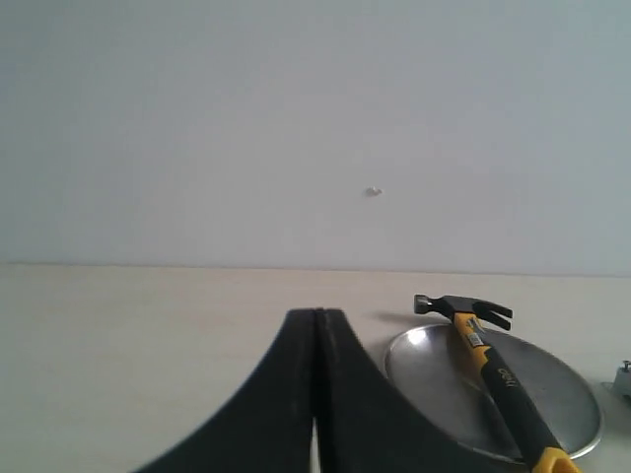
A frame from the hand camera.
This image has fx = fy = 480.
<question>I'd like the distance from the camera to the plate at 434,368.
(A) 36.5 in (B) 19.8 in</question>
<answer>(B) 19.8 in</answer>
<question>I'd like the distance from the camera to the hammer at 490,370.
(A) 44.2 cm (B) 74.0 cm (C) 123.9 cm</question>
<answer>(A) 44.2 cm</answer>
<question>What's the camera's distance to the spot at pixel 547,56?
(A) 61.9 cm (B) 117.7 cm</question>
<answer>(A) 61.9 cm</answer>
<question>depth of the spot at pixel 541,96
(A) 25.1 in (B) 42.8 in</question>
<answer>(A) 25.1 in</answer>
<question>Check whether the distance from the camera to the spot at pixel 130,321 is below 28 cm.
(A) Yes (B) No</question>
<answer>(B) No</answer>
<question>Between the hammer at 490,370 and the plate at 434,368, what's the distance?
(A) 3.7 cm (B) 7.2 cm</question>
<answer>(B) 7.2 cm</answer>
